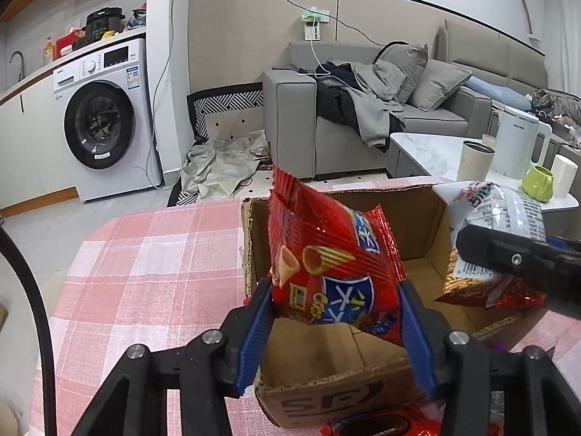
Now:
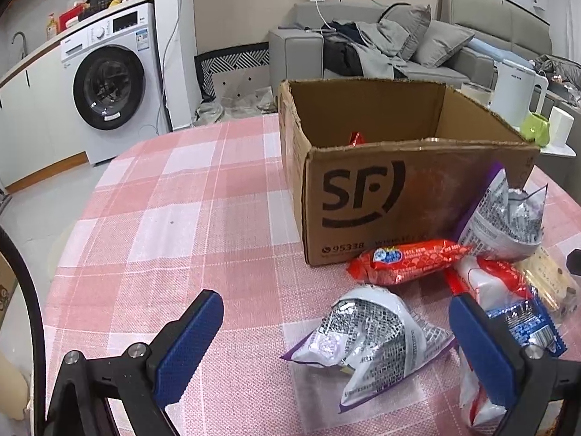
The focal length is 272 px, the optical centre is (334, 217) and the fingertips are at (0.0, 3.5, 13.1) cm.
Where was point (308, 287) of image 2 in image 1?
out of view
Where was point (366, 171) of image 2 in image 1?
[333, 395]
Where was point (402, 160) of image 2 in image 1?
[380, 380]
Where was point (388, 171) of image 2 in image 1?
[362, 389]
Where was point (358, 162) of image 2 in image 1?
[323, 392]
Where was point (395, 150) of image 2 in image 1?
[370, 377]
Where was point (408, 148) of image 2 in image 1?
[387, 371]
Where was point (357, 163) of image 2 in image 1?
[322, 392]
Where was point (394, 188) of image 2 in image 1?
[370, 393]
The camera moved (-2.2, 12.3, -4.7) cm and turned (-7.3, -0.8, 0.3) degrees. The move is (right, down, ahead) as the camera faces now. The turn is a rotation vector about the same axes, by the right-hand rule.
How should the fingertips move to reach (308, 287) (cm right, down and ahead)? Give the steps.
Same point in image 1: out of view, so can't triangulate
Depth by eye ≈ 26.0 cm
Right of the camera ≈ -2.6 cm
Down from the camera ≈ 6.9 cm
Offset = (right, down, depth) − fingertips = (-2.6, 6.9, 26.0) − (0.0, 3.5, 13.1) = (-2.6, 3.4, 12.9) cm
Between the fingers? no
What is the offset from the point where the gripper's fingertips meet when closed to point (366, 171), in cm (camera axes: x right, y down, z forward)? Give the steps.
Same point in image 1: (333, 395)
Lens distortion: too large to triangulate
Depth by eye ≈ 19.8 cm
Right of the camera = (x − centre x) × depth ÷ focal length = (366 − 334) × 19.8 ÷ 272 = 2.3 cm
Down from the camera = (y − centre y) × depth ÷ focal length = (171 − 217) × 19.8 ÷ 272 = -3.3 cm
Offset = (right, down, depth) − fingertips = (2.3, -3.3, 19.8) − (0.0, 3.5, 13.1) = (2.3, -6.8, 6.7) cm
Between the fingers? no
